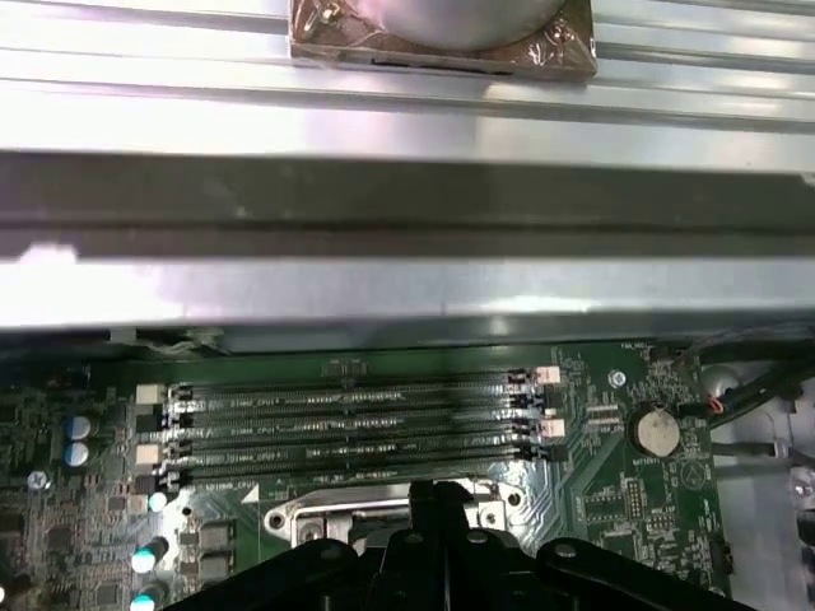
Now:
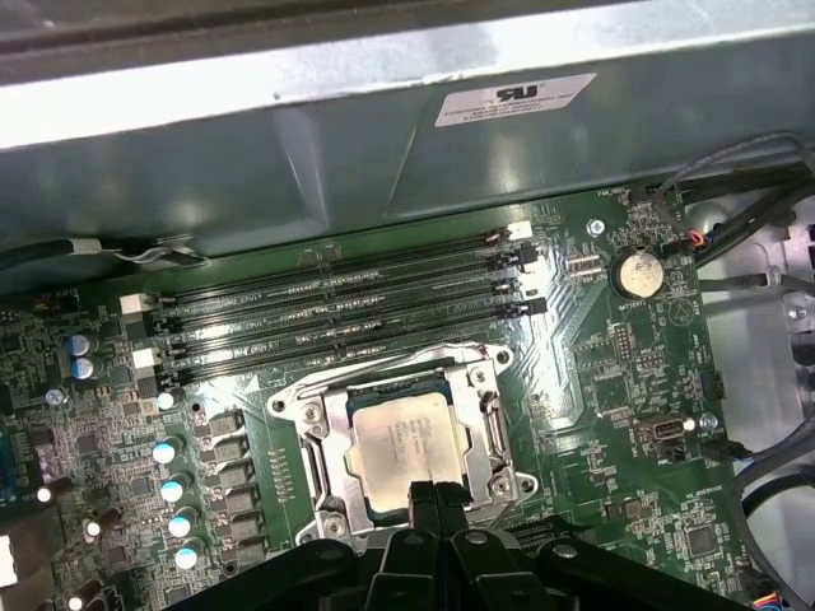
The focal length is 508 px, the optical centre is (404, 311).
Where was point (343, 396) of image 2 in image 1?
[346, 520]
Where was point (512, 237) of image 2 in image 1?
[540, 380]
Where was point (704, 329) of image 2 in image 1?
[715, 495]
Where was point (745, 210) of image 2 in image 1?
[756, 379]
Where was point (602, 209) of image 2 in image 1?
[625, 361]
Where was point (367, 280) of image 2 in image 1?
[389, 401]
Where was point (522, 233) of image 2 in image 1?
[550, 378]
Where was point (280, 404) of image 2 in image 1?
[278, 519]
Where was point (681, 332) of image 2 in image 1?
[693, 496]
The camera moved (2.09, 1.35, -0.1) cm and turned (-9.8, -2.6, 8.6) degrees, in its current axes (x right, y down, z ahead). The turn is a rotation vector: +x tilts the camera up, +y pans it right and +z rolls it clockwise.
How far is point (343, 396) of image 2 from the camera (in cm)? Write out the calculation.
Match in image 1: (346, 520)
Lens distortion: small
Without the rotation = (346, 520) rotated by (9.8, 2.6, -8.6) degrees = (395, 428)
Disparity in x = 395 - 343 = 52 px
Pixels from centre = 395 - 404 = -9 px
Depth = (focal length × move right - pixels from centre × move ahead) / disparity = (508 × 2.09 - (-9) × (-0.1)) / 52 = (1061.72 - 0.9) / 52 = 1060.82 / 52 = 20.4 cm
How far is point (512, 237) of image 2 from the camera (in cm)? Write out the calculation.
Match in image 1: (540, 380)
Lens distortion: small
Without the rotation = (540, 380) rotated by (9.8, 2.6, -8.6) degrees = (567, 270)
Disparity in x = 567 - 512 = 55 px
Pixels from centre = 567 - 404 = 163 px
Depth = (focal length × move right - pixels from centre × move ahead) / disparity = (508 × 2.09 - 163 × (-0.1)) / 55 = (1061.72 - (-16.3)) / 55 = 1078.02 / 55 = 19.6 cm
